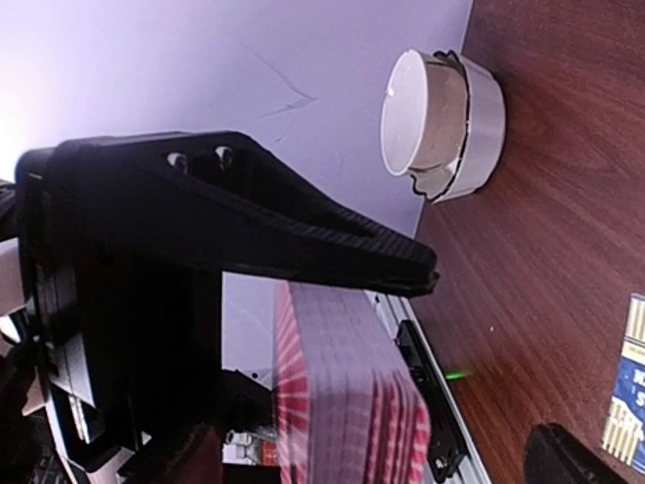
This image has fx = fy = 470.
(1) The spot at pixel x=470, y=168 or the spot at pixel x=205, y=79: which one is farther away from the camera? Answer in a sentence.
Solution: The farther one is the spot at pixel x=205, y=79.
(2) Tell me the distance from the viewpoint to the spot at pixel x=616, y=243. Measure in mm. Tell me briefly.
Solution: Approximately 241 millimeters.
(3) Could you check if the spot at pixel x=107, y=113 is closer to the camera than 1000 millimeters? Answer yes or no.
Solution: Yes.
(4) Looking at this photo, what's the depth of the spot at pixel x=328, y=438, in mm? Answer in a sentence.
Solution: It's 65 millimeters away.
(5) distance camera the spot at pixel x=523, y=212
Measure in mm. Tell me briefly.
Solution: Depth: 342 millimeters.
